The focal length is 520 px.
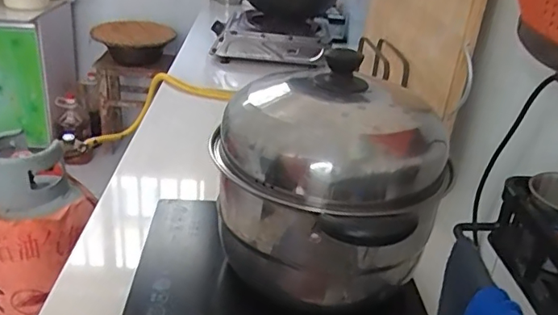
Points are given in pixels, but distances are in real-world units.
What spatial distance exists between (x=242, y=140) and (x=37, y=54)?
7.034 feet

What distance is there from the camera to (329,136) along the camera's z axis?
0.513 metres

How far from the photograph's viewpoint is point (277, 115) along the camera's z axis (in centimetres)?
53.7

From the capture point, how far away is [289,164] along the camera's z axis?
52.7cm

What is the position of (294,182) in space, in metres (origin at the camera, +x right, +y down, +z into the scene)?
(0.016, 0.026, 0.531)

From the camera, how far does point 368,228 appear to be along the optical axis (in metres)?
0.454

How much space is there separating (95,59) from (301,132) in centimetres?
235.2

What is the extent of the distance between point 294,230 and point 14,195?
101.2 cm

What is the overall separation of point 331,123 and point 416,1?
0.520 meters

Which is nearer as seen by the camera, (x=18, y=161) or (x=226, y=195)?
(x=226, y=195)

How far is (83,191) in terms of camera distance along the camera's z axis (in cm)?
142.9

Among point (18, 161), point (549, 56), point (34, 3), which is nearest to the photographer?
point (549, 56)

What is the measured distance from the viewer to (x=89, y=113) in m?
2.621

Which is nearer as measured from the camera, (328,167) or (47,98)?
(328,167)

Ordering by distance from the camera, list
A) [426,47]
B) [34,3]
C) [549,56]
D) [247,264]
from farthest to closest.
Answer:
1. [34,3]
2. [426,47]
3. [247,264]
4. [549,56]

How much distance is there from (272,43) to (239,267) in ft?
3.268

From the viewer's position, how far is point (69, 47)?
2678mm

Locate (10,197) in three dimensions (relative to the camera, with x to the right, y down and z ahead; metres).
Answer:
(-0.655, 0.097, 1.291)

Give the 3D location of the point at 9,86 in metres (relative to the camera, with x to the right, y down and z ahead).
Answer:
(-1.230, -0.326, 2.405)

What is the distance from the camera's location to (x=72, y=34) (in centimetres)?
264.7

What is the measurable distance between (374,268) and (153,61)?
207.5 cm

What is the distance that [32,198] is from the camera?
4.281 ft

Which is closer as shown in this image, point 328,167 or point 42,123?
point 328,167
